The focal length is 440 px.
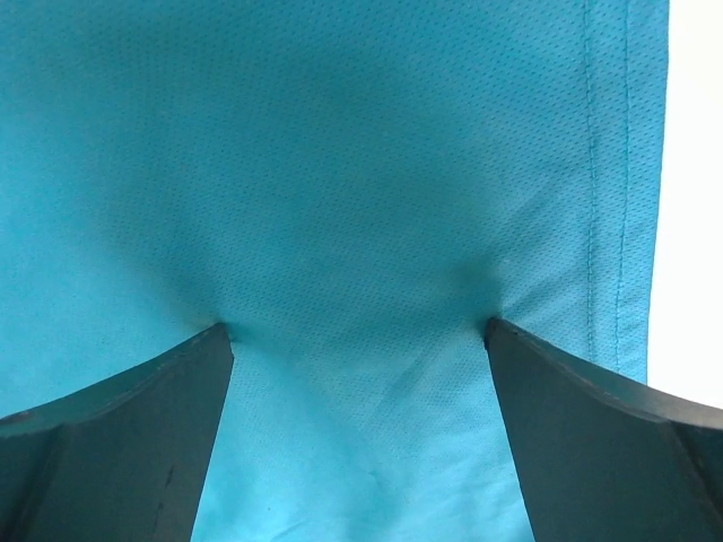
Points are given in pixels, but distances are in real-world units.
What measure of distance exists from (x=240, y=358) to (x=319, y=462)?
2.41 inches

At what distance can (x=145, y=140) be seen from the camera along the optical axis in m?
0.123

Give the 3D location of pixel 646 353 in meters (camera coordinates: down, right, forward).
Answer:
(0.029, 0.102, 0.157)

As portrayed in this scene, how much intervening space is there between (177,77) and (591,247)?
12.9cm

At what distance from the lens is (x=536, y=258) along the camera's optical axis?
13.7cm

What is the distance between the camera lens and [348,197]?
0.424ft

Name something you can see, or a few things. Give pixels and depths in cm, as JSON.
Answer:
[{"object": "hem", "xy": [604, 226], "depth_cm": 13.3}]

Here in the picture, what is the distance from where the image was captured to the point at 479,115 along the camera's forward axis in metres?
0.119

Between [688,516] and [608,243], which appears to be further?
[608,243]

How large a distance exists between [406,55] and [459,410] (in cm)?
12.4

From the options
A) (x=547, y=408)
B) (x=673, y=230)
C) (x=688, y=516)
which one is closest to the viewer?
(x=688, y=516)

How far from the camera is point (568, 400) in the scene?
91 mm

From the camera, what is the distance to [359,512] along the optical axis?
0.200 metres

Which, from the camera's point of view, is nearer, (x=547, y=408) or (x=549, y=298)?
(x=547, y=408)

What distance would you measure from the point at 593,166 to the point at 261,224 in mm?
98

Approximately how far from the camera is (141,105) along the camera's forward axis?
0.118 metres

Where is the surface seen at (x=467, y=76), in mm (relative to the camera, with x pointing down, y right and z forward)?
(-52, 27, 114)

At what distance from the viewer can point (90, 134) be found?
0.121 meters
